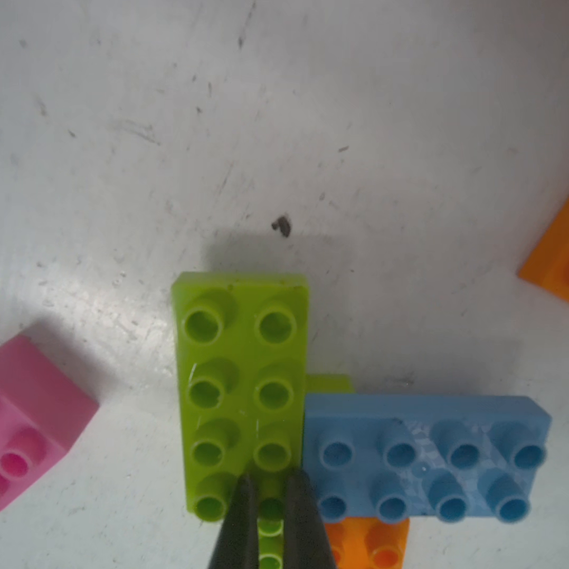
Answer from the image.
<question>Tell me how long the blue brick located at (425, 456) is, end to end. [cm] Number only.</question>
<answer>6.1</answer>
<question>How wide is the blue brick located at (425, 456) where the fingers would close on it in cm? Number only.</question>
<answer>3.1</answer>
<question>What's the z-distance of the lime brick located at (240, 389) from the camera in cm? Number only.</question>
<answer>8.2</answer>
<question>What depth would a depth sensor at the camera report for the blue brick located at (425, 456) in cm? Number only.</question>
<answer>8.9</answer>
